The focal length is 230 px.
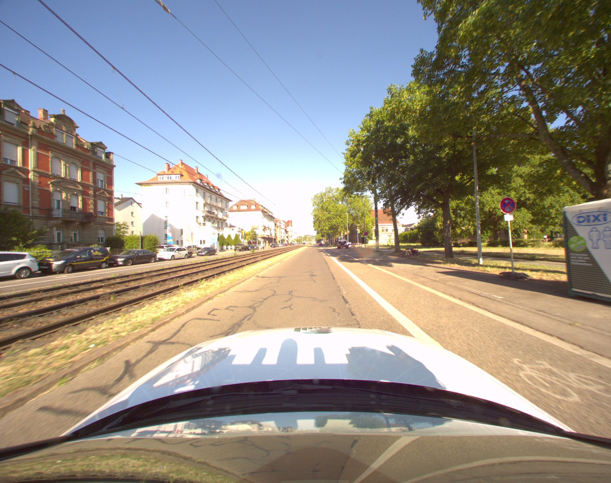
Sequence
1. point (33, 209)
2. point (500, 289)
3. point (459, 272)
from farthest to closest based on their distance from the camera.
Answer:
1. point (33, 209)
2. point (459, 272)
3. point (500, 289)

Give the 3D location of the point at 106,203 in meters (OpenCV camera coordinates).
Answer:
(-27.64, -4.86, 31.03)

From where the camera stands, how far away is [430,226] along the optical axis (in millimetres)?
40603

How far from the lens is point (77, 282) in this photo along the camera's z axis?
1030 centimetres

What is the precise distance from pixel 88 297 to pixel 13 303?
1670mm

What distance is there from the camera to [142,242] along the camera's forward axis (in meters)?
30.3

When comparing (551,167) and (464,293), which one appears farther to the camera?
(551,167)

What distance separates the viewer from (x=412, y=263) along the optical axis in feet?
48.5

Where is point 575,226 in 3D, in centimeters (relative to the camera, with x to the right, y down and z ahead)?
(639, -34, 551)

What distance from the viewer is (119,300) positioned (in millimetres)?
6609

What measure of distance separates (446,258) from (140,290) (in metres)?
16.6

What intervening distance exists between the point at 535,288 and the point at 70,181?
1581 inches

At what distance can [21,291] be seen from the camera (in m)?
9.02

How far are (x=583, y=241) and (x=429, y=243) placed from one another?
39.1 meters

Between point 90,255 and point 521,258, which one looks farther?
point 90,255

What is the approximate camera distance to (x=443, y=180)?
45.9 feet

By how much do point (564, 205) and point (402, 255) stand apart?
1476 centimetres

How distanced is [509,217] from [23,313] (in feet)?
96.2

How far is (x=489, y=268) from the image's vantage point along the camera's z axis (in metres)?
10.3

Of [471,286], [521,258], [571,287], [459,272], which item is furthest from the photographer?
[521,258]

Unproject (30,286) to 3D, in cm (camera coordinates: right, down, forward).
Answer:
(-1234, 203, 1012)

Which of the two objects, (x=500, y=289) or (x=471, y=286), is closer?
(x=500, y=289)

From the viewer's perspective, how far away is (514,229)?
20504 mm
